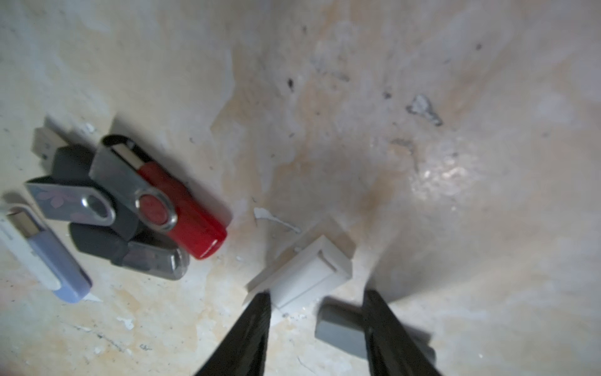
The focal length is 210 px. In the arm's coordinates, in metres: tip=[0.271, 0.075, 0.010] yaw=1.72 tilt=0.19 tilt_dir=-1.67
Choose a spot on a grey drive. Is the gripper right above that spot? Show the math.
Grey drive: at (341, 329)
Going straight down, the gripper lands at: (307, 304)
Offset right in the image ≈ 0.016 m
Offset up in the image ≈ -0.010 m
Image right, in the arm's axes = (cos(yaw), sin(yaw)) = (cos(1.72), sin(1.72)) = (-0.149, 0.989)
Image up, in the arm's axes = (-sin(yaw), cos(yaw)) = (-0.989, -0.149)
Move = offset right × image right + offset up × image up = 0.016 × (-0.149, 0.989) + (-0.010) × (-0.989, -0.149) = (0.008, 0.017) m
Target = tip + move = (0.271, 0.075) + (0.008, 0.017) = (0.279, 0.092) m
Length of the move = √(0.008² + 0.017²) = 0.019 m
Lined up (within 0.02 m)? 0.019 < 0.02, so yes
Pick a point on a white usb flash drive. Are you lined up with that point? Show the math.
White usb flash drive: at (302, 269)
Going straight down, the gripper lands at: (307, 304)
Offset right in the image ≈ -0.002 m
Offset up in the image ≈ 0.022 m
Image right, in the arm's axes = (cos(yaw), sin(yaw)) = (cos(1.72), sin(1.72)) = (-0.149, 0.989)
Image up, in the arm's axes = (-sin(yaw), cos(yaw)) = (-0.989, -0.149)
Move = offset right × image right + offset up × image up = -0.002 × (-0.149, 0.989) + 0.022 × (-0.989, -0.149) = (-0.021, -0.005) m
Target = tip + move = (0.271, 0.075) + (-0.021, -0.005) = (0.250, 0.070) m
Length of the move = √((-0.021)² + (-0.005)²) = 0.022 m
Lined up (within 0.02 m)? 0.022 ≥ 0.02, so no
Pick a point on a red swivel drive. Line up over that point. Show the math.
Red swivel drive: at (182, 208)
Going straight down, the gripper lands at: (307, 304)
Offset right in the image ≈ -0.049 m
Offset up in the image ≈ 0.045 m
Image right, in the arm's axes = (cos(yaw), sin(yaw)) = (cos(1.72), sin(1.72)) = (-0.149, 0.989)
Image up, in the arm's axes = (-sin(yaw), cos(yaw)) = (-0.989, -0.149)
Move = offset right × image right + offset up × image up = -0.049 × (-0.149, 0.989) + 0.045 × (-0.989, -0.149) = (-0.037, -0.055) m
Target = tip + move = (0.271, 0.075) + (-0.037, -0.055) = (0.234, 0.020) m
Length of the move = √((-0.037)² + (-0.055)²) = 0.066 m
Lined up already (within 0.02 m)? 0.066 ≥ 0.02, so no
